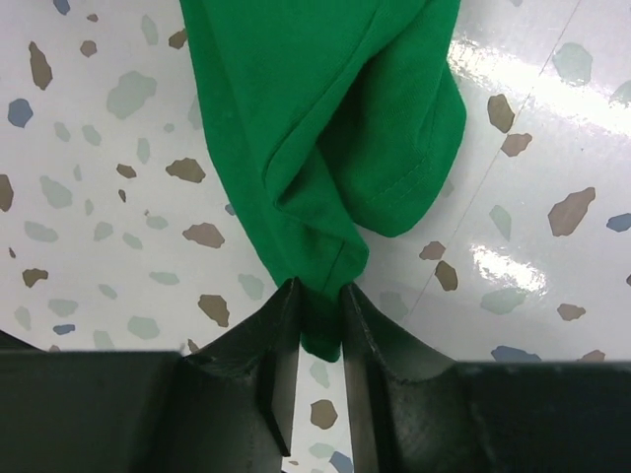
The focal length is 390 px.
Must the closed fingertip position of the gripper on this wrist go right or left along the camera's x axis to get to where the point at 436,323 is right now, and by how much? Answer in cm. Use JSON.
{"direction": "right", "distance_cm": 5.1}

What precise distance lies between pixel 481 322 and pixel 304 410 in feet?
0.330

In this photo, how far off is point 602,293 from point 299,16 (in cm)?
15.0

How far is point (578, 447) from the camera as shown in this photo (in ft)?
0.096

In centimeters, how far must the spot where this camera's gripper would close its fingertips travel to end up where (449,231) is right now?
5.8

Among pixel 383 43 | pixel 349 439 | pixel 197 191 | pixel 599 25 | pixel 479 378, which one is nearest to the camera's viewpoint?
pixel 479 378

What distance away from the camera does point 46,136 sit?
0.184m

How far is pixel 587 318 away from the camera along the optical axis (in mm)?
156

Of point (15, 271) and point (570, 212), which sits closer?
point (570, 212)

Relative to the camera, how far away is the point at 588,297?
0.503ft

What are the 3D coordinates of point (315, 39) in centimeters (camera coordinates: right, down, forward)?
(-0.2, -5.5, 10.4)

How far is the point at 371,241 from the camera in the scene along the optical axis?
16.6 cm

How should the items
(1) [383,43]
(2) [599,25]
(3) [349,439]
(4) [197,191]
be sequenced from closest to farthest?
1. (1) [383,43]
2. (2) [599,25]
3. (4) [197,191]
4. (3) [349,439]

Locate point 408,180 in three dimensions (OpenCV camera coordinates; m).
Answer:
(0.028, -0.020, 0.127)

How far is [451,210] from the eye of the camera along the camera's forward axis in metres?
0.155

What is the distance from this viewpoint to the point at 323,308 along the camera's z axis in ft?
0.477

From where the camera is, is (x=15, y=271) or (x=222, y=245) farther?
(x=15, y=271)

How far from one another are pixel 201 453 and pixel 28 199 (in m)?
0.212

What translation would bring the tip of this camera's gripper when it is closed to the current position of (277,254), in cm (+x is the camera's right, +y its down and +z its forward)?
(-1.6, -1.3, 0.2)

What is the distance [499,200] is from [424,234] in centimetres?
3.1

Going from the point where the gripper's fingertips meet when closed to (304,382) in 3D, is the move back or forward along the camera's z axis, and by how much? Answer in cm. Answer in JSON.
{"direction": "forward", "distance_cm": 4.7}

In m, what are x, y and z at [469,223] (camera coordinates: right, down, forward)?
(0.058, -0.008, 0.155)

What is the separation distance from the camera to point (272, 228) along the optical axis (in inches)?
5.40

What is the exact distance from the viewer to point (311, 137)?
0.111 meters

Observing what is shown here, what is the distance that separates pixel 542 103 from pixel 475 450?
0.141 metres

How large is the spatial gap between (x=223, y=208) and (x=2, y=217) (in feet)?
0.429

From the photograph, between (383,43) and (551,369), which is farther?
(383,43)
